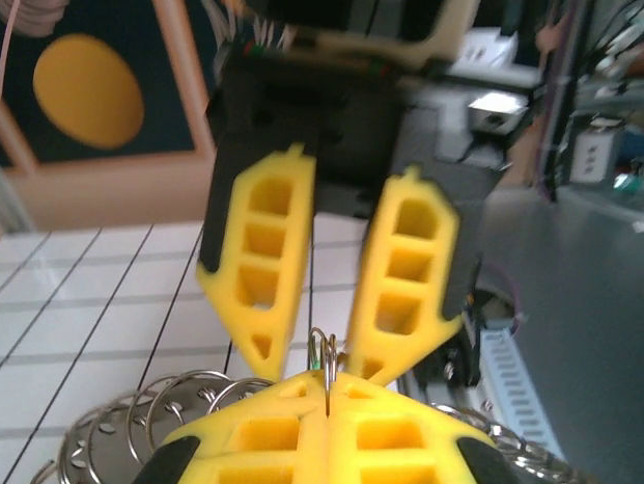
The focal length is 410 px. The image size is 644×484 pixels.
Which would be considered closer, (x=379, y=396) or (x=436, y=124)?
(x=379, y=396)

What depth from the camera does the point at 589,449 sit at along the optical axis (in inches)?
14.90

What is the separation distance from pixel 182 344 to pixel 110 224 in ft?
1.385

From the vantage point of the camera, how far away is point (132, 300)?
59.7cm

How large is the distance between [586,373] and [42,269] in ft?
2.609

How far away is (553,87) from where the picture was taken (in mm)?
643

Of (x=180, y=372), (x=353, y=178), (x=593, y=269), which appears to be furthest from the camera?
(x=593, y=269)

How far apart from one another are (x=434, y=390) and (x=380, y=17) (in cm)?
41.8

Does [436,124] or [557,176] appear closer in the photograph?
[436,124]

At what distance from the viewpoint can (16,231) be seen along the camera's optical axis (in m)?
0.814

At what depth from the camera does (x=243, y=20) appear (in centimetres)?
61.2

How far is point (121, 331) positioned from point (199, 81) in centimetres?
40.8

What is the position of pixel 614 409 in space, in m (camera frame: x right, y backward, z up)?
(0.291, -0.406, -0.167)

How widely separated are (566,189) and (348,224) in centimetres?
38.9

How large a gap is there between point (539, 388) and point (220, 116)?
1.447 feet

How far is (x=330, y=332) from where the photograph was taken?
1.694 ft

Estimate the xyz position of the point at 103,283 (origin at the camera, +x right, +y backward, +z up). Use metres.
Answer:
(-0.342, -0.634, -0.064)

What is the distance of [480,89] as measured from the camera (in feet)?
0.395

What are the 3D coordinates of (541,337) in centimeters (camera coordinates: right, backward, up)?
(25.9, -48.2, -11.2)

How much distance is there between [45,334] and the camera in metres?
0.556

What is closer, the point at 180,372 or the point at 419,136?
the point at 419,136

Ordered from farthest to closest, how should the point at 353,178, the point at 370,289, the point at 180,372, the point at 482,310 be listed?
the point at 482,310 → the point at 180,372 → the point at 353,178 → the point at 370,289

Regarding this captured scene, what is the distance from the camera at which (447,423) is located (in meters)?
0.068
